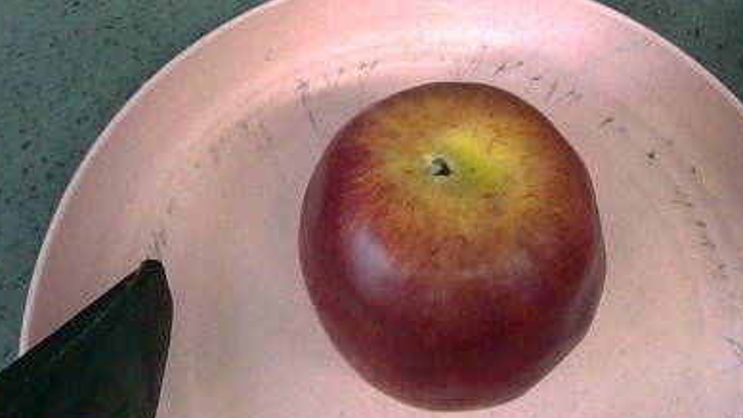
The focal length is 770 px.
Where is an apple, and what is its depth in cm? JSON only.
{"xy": [453, 245], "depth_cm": 16.4}
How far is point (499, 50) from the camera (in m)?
0.263
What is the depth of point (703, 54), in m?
0.277
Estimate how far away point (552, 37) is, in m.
0.260
